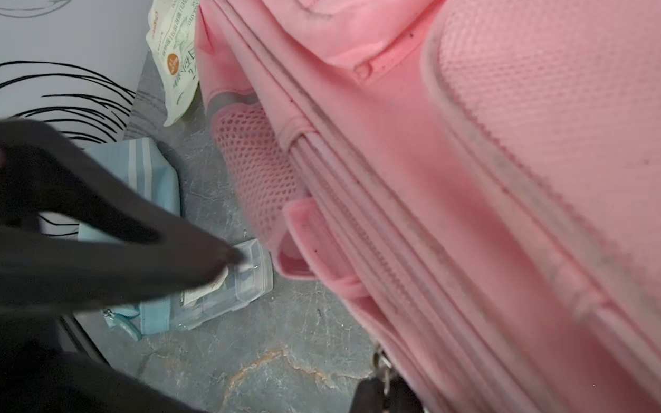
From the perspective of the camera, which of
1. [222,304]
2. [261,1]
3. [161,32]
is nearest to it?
[261,1]

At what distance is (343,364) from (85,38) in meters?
0.62

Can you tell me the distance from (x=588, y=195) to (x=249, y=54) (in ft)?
0.39

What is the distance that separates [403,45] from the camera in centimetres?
11.1

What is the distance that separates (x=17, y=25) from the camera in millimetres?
541

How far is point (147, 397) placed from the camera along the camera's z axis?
0.11 meters

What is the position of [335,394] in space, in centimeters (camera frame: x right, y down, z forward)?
(0.5, 10.8, 22.4)

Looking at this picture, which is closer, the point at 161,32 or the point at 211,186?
the point at 211,186

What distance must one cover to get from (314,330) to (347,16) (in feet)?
0.64

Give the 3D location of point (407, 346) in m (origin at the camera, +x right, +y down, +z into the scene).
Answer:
(0.018, 0.030, 0.082)

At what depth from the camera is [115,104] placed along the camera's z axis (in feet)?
2.06

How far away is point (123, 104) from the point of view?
63.4 centimetres

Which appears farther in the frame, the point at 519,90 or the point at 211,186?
the point at 211,186

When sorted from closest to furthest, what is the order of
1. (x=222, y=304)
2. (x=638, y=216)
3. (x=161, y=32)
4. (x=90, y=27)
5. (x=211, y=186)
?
(x=638, y=216) → (x=222, y=304) → (x=211, y=186) → (x=161, y=32) → (x=90, y=27)

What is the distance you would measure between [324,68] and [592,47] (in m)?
0.08

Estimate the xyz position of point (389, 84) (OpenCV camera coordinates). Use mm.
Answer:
(19, -37, 111)

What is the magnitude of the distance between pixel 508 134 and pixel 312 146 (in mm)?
53

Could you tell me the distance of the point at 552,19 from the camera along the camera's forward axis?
0.225 ft

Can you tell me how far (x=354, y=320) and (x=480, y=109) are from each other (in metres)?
0.17

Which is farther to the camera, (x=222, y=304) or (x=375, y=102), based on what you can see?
(x=222, y=304)

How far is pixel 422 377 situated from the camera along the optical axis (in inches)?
3.05

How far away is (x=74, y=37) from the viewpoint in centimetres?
58.0

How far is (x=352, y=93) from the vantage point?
0.356 feet
